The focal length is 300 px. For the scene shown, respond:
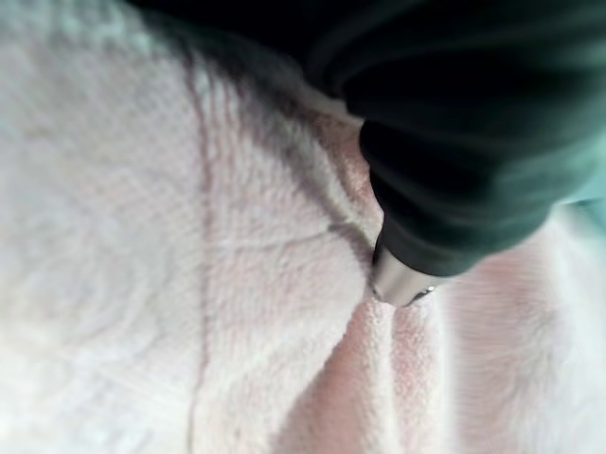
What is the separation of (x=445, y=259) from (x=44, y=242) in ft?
0.34

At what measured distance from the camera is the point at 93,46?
7.3 cm

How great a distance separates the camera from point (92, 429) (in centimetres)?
8.8

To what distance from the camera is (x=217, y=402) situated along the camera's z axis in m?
0.10

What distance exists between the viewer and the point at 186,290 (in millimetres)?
96

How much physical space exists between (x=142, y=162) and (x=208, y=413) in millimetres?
86

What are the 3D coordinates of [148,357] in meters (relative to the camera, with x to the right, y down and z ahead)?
(-0.051, 0.035, 0.094)

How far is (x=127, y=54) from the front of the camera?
78mm

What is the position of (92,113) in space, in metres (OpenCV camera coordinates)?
(-0.058, -0.036, 0.079)

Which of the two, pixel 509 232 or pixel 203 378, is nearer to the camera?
pixel 509 232

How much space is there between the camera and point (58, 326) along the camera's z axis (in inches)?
3.19

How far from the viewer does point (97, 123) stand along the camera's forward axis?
3.14 inches

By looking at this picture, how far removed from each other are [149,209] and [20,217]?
0.03m

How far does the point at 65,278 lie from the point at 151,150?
42mm

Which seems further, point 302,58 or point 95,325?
point 95,325

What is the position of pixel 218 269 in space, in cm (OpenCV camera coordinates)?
(-3.1, 0.8, 9.9)

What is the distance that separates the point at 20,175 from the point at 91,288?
33 millimetres

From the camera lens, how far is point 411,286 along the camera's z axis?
84mm

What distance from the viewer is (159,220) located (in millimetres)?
90

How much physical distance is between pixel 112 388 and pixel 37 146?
7.1cm
